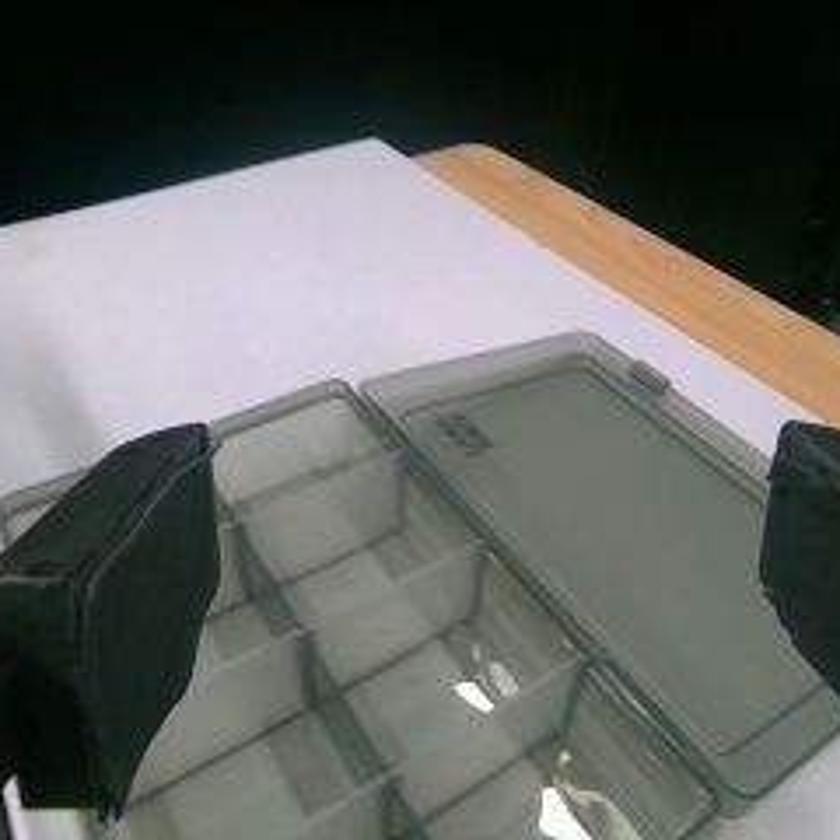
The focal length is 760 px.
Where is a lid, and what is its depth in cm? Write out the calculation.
Position in the image: (593, 526)
Opposite edges: (492, 352), (839, 732)
Span in the image = sqrt((839 - 492)**2 + (732 - 352)**2) = 515 px
Real span ~ 20.6 cm
Depth = focal length * real span / span in the image = 760 * 20.6 / 515 = 30.4 cm
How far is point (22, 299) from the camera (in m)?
0.42
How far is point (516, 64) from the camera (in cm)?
118.3
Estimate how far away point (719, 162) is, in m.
1.42
